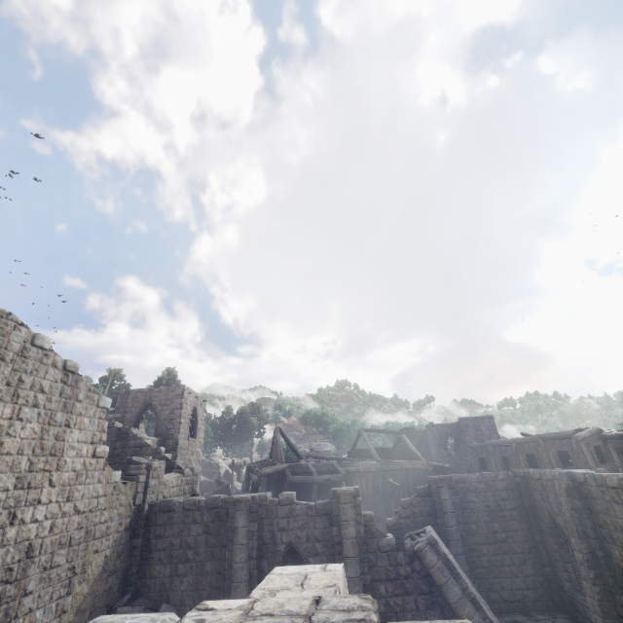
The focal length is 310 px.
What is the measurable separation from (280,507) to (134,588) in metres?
6.85

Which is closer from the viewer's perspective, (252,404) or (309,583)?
(309,583)

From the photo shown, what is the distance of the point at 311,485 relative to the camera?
2656cm

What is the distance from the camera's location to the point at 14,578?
9.08m

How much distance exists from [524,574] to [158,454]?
857 inches

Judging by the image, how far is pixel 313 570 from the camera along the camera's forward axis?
119 inches

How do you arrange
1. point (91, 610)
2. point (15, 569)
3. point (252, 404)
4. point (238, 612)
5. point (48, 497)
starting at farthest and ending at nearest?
point (252, 404)
point (91, 610)
point (48, 497)
point (15, 569)
point (238, 612)

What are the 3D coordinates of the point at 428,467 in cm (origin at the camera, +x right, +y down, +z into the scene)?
(1105, 1472, 2934)

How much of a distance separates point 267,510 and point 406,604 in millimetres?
6479

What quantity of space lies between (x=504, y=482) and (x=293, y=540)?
1242 cm

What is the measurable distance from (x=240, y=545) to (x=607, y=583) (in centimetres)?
1413

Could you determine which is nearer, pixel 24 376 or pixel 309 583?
pixel 309 583

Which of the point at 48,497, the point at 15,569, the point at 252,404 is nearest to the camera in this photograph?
the point at 15,569

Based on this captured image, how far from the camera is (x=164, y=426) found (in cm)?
2694

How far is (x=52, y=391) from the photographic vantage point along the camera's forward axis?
10930 mm

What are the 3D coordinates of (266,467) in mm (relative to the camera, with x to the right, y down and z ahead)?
(-3894, 13440, 26797)

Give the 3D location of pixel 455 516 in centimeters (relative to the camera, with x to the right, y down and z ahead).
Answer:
(780, 1113, 1692)

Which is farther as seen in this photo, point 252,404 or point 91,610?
point 252,404

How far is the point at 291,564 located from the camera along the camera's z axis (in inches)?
524

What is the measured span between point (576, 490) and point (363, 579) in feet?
31.0

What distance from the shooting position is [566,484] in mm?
13195

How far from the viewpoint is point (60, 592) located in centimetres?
1041

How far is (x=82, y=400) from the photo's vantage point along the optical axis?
12.1m
